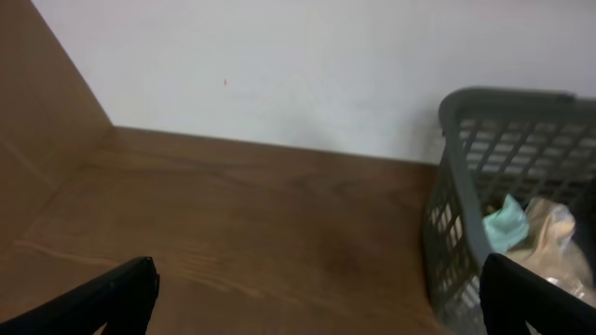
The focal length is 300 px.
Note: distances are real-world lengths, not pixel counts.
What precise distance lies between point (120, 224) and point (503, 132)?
698 millimetres

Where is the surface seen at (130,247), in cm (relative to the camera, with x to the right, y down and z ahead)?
(-32.4, 15.2, 57.6)

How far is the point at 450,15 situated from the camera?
1.467 feet

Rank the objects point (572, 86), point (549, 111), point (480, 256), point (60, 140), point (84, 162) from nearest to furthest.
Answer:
point (480, 256) < point (549, 111) < point (572, 86) < point (60, 140) < point (84, 162)

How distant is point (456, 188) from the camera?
12.18 inches

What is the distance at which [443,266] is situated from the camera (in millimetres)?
414

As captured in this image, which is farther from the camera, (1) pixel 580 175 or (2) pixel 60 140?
(2) pixel 60 140

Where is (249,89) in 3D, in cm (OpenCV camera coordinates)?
(-10.5, -16.1, 62.5)

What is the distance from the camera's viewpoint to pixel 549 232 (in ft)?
1.490

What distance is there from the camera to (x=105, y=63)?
0.643 meters

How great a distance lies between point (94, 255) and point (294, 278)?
38.1 centimetres

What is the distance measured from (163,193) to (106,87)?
28.9 cm

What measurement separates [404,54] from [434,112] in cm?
14.1

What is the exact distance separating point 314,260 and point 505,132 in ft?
1.202

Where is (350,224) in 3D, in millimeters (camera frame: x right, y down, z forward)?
(99, 112, 595)

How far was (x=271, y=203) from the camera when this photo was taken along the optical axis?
2.075 feet

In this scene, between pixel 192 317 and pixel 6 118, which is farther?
pixel 6 118

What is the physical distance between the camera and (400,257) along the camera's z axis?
1.798 feet

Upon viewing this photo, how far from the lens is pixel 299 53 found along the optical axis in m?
0.541

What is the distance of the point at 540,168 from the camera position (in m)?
0.472

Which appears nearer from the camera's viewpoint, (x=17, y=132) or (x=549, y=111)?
(x=549, y=111)

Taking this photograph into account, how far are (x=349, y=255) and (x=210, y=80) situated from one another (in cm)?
44.4

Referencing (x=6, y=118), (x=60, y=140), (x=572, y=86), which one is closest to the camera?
(x=572, y=86)
